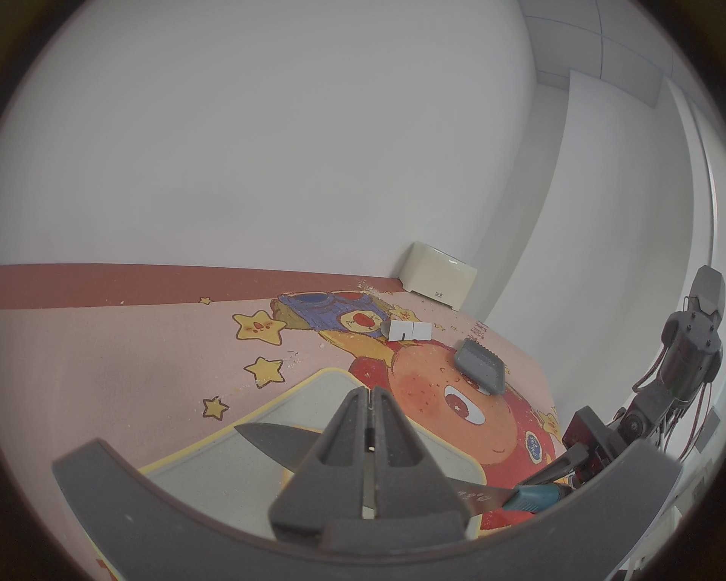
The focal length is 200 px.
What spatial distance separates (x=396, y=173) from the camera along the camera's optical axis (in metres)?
0.45

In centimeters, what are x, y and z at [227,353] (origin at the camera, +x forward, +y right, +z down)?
(16.2, -13.5, 6.0)

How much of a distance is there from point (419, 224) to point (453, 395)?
54.5 centimetres

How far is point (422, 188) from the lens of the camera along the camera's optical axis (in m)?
0.55

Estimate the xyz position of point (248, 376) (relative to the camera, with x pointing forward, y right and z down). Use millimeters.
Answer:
(153, -106, 77)

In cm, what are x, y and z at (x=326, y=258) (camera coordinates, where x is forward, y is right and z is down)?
(45.2, -9.2, -7.6)

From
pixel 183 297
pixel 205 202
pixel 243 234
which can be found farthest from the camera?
pixel 243 234

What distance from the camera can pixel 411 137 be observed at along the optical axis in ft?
1.38

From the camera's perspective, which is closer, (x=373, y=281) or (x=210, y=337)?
(x=210, y=337)

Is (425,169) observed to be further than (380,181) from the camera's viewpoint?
Yes

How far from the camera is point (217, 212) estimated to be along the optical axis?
24.5 centimetres

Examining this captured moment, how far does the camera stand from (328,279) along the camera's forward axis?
444 millimetres

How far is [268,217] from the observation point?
308 millimetres

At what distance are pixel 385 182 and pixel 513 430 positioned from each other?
55.1cm

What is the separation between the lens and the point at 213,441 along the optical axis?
0.292ft

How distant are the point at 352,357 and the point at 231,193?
299 millimetres

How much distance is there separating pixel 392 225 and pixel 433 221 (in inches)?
8.83

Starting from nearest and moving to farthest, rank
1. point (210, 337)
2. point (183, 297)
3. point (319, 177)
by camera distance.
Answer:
point (210, 337) → point (183, 297) → point (319, 177)

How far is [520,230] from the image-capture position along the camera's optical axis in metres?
0.92

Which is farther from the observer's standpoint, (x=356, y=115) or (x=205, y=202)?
(x=356, y=115)

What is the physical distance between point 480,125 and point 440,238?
0.50m

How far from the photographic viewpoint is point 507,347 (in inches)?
20.65

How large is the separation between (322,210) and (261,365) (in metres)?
0.31
